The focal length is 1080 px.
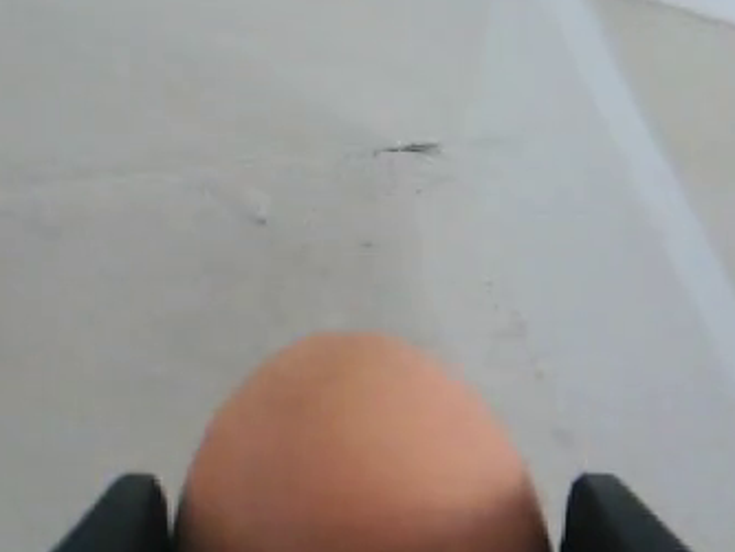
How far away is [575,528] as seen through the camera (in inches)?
4.44

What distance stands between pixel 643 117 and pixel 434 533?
0.182 m

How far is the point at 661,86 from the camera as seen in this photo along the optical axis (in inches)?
10.90

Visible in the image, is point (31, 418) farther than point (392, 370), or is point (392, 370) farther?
point (31, 418)

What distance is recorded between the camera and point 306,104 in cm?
25.9

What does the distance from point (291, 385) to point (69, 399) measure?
0.108 metres

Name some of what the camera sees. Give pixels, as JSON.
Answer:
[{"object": "clear box", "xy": [667, 234]}]

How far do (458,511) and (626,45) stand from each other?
209 mm

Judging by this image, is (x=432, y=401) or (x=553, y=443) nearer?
(x=432, y=401)

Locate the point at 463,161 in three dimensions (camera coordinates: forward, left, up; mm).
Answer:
(254, -22, 27)

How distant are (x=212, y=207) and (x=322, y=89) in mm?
43

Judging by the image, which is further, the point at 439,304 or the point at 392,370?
the point at 439,304

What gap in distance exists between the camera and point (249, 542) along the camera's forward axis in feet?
0.337

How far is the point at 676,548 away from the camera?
3.98 inches

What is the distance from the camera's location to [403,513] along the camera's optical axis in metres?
0.102

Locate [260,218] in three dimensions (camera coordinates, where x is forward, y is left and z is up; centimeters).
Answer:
(23.9, 2.4, 1.3)

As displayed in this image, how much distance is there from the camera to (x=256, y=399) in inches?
4.44

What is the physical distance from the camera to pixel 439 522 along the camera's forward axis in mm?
103
